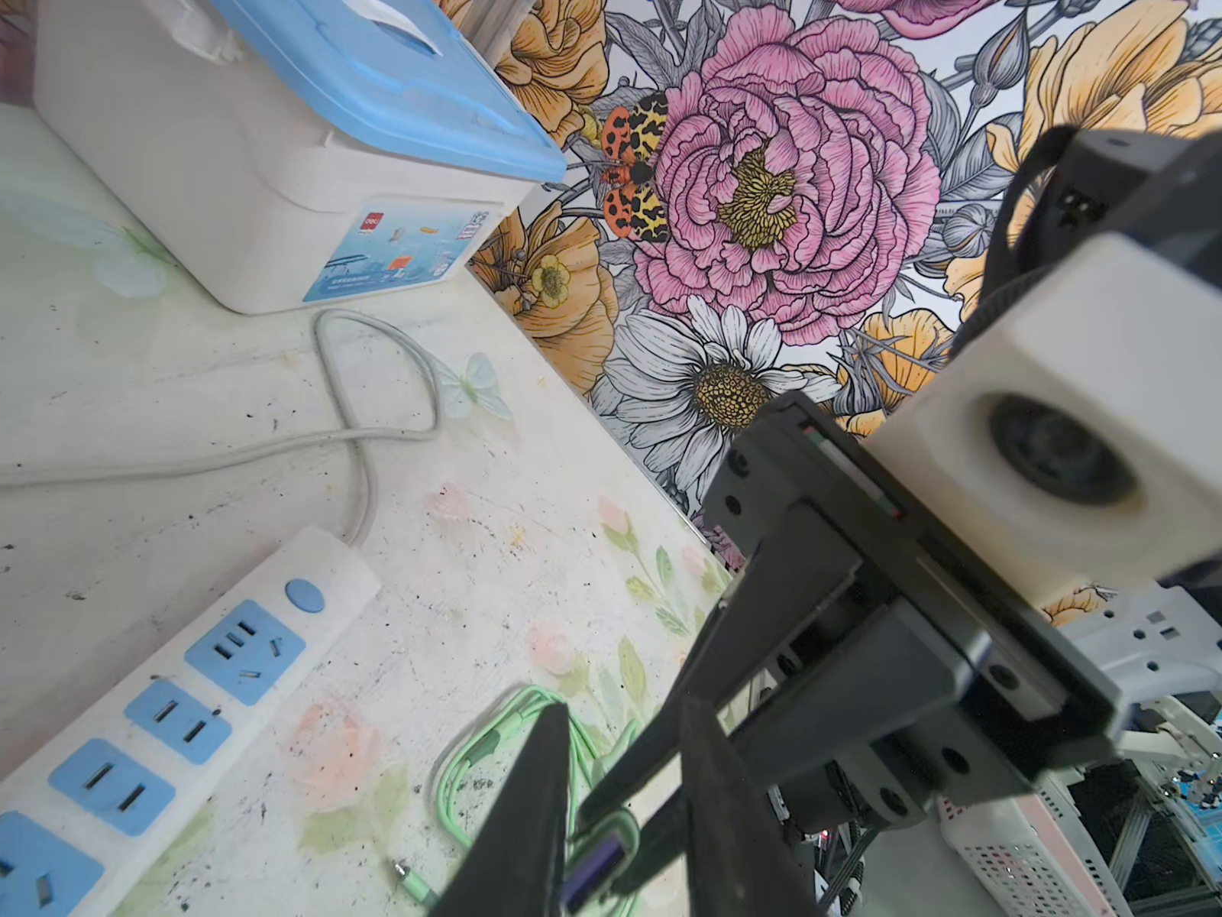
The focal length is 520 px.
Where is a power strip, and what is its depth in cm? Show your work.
Position in the image: (153, 714)
Edges: (104, 697), (198, 809)
Size in pixels = √((198 − 104)² + (809 − 697)²) = 146 px
Physical size ≈ 5.3 cm
Depth = focal length × physical size / size in pixels = 520 × 5.3 / 146 = 18.9 cm
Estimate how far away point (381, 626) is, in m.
0.311
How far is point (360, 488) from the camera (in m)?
0.357
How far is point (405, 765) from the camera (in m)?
0.276
